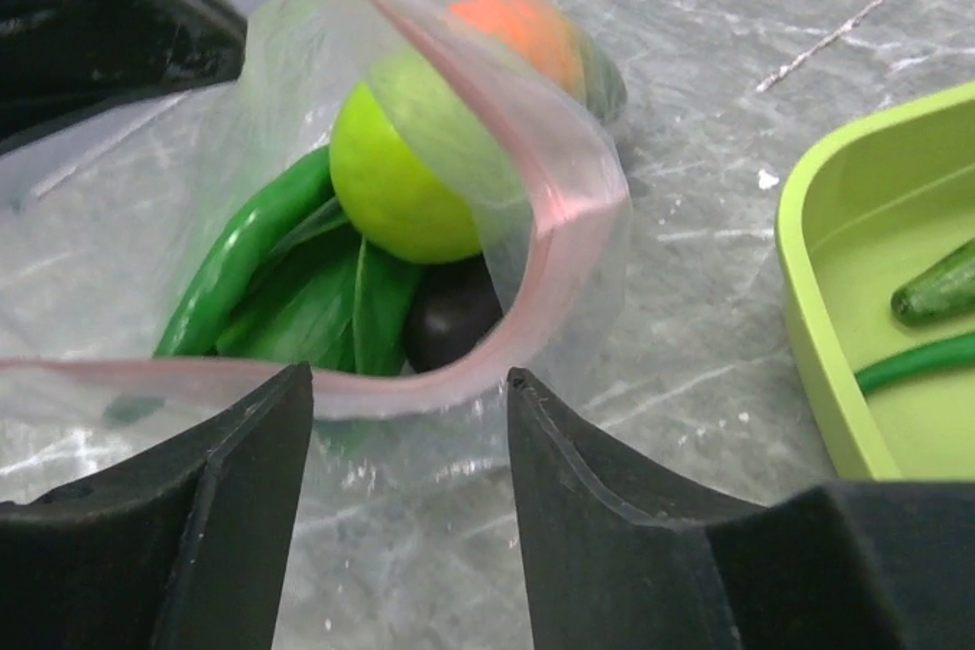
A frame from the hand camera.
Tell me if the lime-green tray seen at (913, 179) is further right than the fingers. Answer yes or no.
Yes.

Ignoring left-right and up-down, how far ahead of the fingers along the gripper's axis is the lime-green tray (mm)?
140 mm.

